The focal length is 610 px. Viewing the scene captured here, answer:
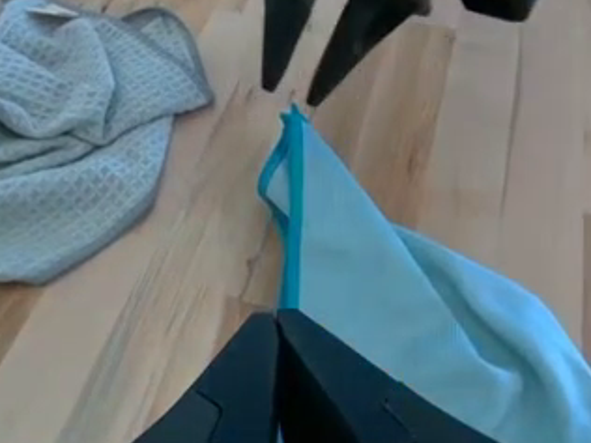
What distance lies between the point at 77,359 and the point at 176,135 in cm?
15.6

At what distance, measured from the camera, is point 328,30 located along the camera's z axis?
451 mm

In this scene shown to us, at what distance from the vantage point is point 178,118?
383 mm

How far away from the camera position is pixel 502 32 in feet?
1.508

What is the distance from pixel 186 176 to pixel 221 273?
71 millimetres

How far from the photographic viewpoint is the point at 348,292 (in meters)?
0.303

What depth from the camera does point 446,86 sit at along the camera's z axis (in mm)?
419

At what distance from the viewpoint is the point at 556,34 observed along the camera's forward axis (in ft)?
1.515

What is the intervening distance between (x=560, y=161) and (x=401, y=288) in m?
0.148

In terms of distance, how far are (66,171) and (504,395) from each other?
24.5 cm

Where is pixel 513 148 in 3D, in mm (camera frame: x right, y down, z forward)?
(130, -44, 388)

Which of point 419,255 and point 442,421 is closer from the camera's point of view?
point 442,421

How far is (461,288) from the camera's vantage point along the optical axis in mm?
308

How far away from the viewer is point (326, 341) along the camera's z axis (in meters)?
0.093

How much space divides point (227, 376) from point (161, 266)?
0.809 ft

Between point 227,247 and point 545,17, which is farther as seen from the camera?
point 545,17

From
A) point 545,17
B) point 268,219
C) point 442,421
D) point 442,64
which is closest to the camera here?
point 442,421

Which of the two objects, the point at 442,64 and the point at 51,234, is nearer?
the point at 51,234

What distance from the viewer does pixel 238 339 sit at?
9.3 centimetres

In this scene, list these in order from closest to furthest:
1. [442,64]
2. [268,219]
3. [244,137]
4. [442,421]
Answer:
[442,421] → [268,219] → [244,137] → [442,64]

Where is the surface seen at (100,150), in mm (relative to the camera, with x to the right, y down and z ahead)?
(-116, -42, 350)

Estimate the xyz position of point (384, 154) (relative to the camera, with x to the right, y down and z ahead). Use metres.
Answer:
(0.052, -0.041, 0.378)

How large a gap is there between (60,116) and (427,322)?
23.5 centimetres
